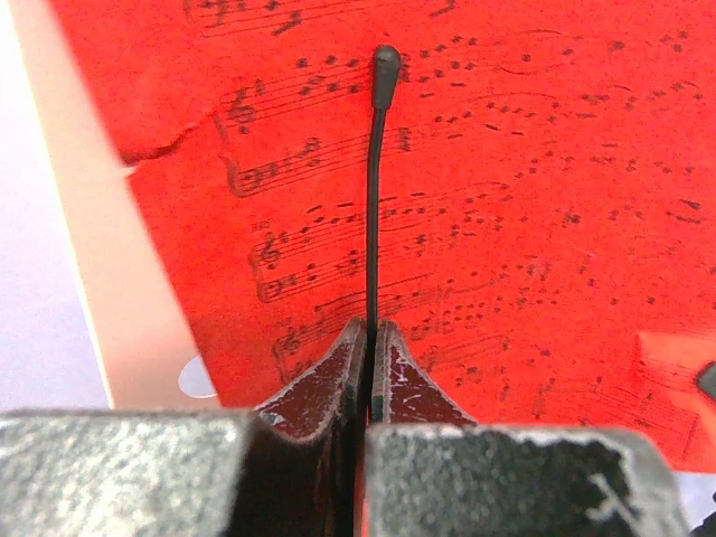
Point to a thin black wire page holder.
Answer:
(375, 201)

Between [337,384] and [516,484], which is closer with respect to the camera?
[516,484]

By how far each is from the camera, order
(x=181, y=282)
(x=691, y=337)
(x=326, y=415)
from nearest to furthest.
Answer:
(x=326, y=415)
(x=181, y=282)
(x=691, y=337)

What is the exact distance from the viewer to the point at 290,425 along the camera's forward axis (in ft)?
0.241

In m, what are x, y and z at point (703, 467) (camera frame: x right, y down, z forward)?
(0.145, 0.083, 0.189)

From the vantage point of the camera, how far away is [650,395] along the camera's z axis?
19.5cm

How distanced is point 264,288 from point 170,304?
0.082 feet

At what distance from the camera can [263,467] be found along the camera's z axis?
38mm

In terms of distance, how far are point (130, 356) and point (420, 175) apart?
0.319 ft

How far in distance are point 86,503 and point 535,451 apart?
29 mm

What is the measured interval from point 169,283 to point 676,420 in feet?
0.663

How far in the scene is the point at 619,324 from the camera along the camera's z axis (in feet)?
0.623

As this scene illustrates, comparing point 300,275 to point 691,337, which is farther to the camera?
point 691,337

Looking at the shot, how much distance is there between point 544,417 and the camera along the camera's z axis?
0.670ft

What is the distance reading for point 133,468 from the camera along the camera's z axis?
33 millimetres

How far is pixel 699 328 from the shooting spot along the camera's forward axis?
190 mm

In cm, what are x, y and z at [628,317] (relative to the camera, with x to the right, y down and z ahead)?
(11.1, 2.0, 18.9)

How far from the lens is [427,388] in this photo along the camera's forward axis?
0.090 metres
